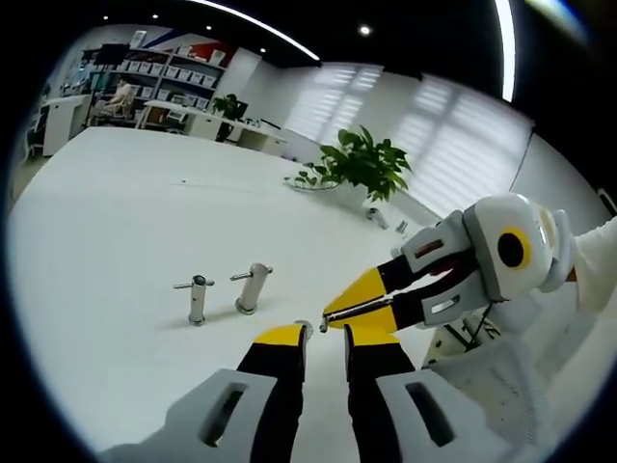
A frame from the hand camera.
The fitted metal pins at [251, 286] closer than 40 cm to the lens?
Yes

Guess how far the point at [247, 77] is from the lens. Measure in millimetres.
3736 mm or so.

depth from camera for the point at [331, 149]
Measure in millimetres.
I'd estimate 791 mm.

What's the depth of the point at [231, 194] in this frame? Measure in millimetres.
The depth is 465 mm.

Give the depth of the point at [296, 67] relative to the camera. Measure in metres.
It's about 3.770 m away.

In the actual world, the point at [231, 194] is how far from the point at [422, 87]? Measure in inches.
Approximately 118.6 in.

